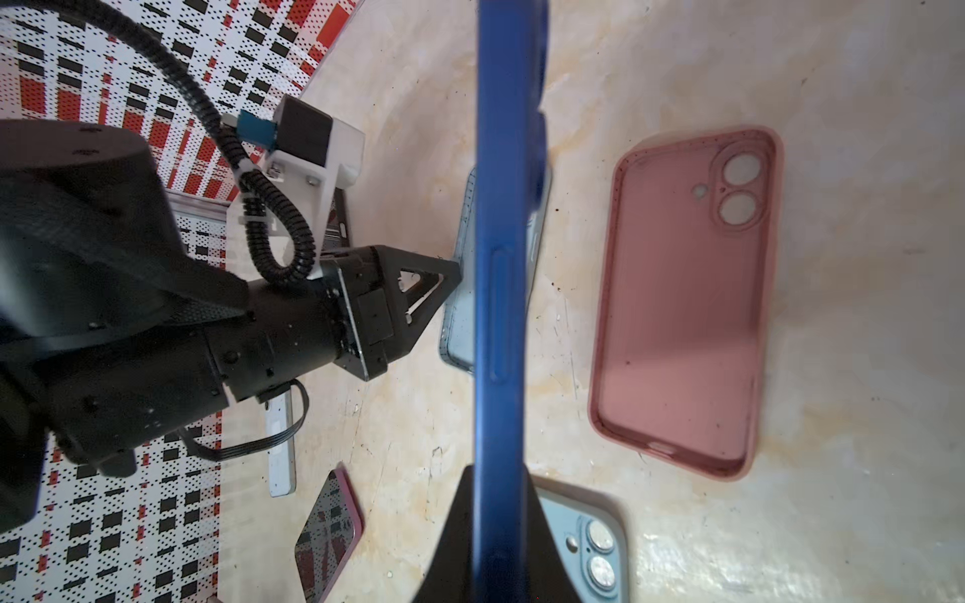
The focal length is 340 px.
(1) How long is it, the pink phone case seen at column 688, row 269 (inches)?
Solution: 5.9 inches
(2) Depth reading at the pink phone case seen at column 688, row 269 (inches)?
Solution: 6.6 inches
